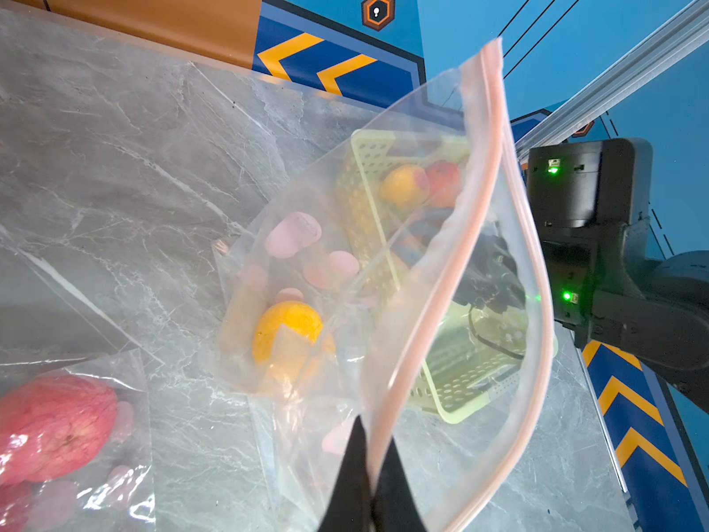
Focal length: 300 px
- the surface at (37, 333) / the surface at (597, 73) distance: 0.825 metres
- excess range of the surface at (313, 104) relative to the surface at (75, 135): 0.133 metres
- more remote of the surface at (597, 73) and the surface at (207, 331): the surface at (597, 73)
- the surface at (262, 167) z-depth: 0.361 metres
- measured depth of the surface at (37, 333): 0.243 metres
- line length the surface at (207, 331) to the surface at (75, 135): 0.209 metres
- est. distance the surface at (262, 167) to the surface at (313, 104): 0.132 metres
